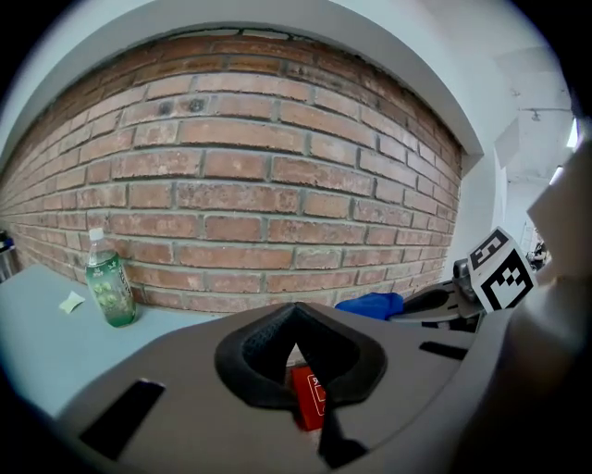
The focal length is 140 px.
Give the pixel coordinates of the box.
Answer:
(309, 400)

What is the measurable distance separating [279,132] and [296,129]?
34 millimetres

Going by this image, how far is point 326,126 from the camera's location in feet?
0.800

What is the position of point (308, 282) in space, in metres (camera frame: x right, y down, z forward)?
(0.028, 0.112, 0.319)

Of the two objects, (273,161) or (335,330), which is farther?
(273,161)

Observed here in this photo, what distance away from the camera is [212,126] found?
0.193m

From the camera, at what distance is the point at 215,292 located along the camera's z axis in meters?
0.268

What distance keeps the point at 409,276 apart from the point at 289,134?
23.62 inches

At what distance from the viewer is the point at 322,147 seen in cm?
25.3

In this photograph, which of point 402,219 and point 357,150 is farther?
point 402,219

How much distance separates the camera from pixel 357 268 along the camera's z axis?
1.148ft

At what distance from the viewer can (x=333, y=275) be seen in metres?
0.332

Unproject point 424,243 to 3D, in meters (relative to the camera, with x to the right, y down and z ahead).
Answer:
(0.483, 0.033, 0.422)

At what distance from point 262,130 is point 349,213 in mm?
246

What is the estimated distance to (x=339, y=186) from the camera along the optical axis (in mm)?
281

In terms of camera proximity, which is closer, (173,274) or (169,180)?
(169,180)

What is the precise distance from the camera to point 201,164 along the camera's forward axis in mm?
206

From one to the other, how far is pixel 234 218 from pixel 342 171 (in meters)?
0.238
